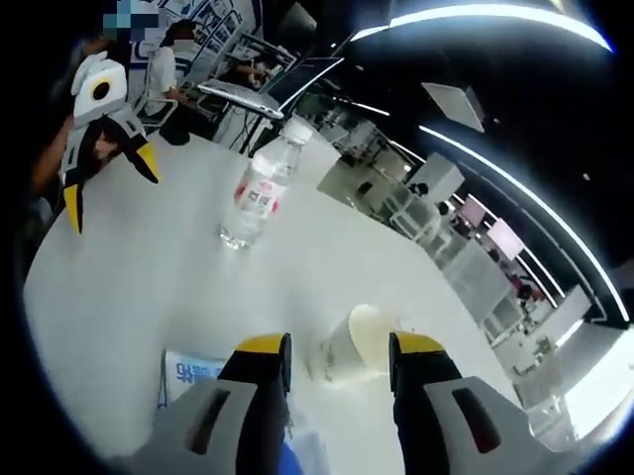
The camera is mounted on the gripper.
depth of the surface at 290,142
Measure in cm. No need to be exact. Digits only.
Answer: 20
What's the camera's distance to the surface at 466,317 (cm)? No need to be exact. Digits only.
Answer: 68
What distance is the surface at 293,208 from the camera at (cm)? No need to be exact. Digits only.
Answer: 45
the surface at 403,326 further than 30 centimetres from cam
Reply YES or NO.
Answer: YES
Determine the distance from the surface at 466,317 to the surface at 472,180. Measure in cm. No need to be exact. Digits only.
Answer: 502
What is the depth value of the surface at 342,353 (cm)? No need to be exact. Digits only.
Answer: 16
